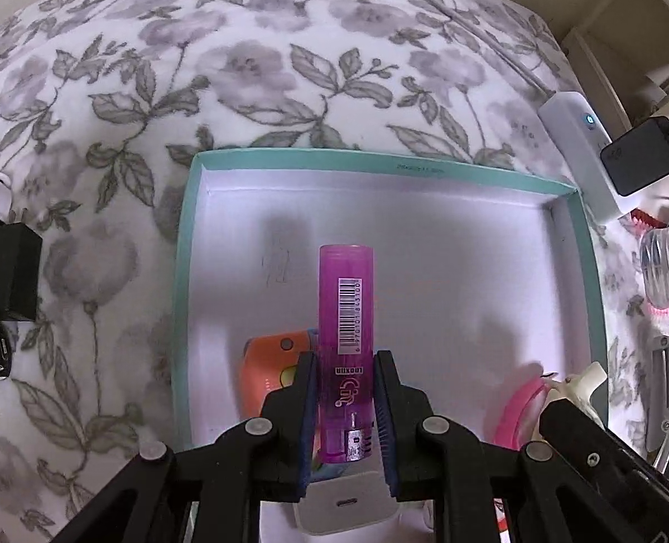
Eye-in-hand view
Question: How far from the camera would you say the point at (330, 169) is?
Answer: 16.7 cm

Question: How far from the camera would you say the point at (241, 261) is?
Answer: 16.4 cm

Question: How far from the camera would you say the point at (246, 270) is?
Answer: 16.3 cm

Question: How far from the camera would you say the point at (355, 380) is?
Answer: 11.3 cm

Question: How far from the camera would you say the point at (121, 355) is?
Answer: 14.5 cm

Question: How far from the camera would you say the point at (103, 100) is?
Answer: 17.5 cm

